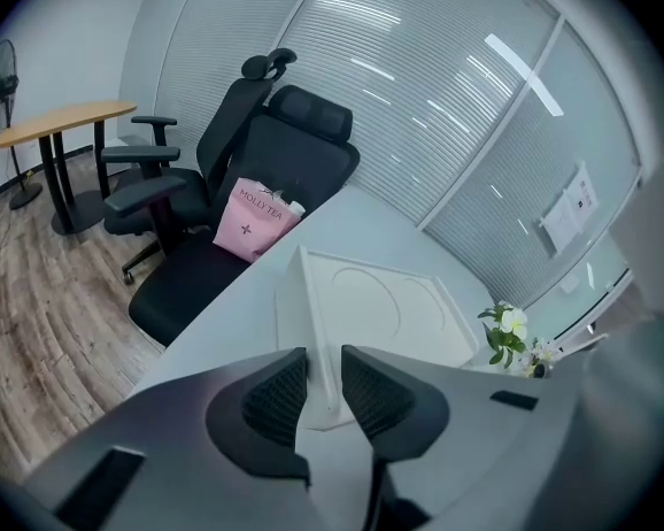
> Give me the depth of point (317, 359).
Maybe 10.6 centimetres.
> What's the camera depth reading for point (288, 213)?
Looks like 56.2 centimetres.
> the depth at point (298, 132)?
Point (298, 132) sits about 60.5 centimetres away.
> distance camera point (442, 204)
Its depth is about 73.0 centimetres.
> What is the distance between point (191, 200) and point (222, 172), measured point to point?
About 21.3 centimetres apart.
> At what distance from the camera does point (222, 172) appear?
57.0 centimetres or so.
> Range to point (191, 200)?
That's 61.5 centimetres.
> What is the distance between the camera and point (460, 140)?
About 56.8 centimetres from the camera.
